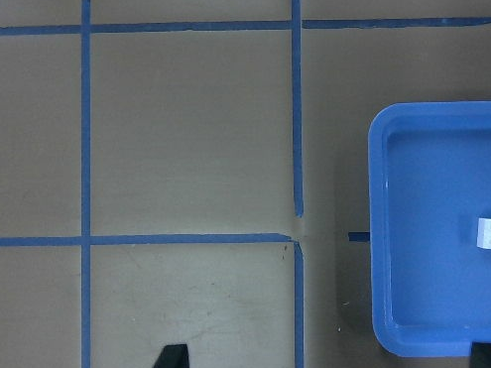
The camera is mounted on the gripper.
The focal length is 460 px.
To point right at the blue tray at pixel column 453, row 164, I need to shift 0.16 m right and 0.04 m up.
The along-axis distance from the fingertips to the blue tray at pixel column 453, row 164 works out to 0.36 m.
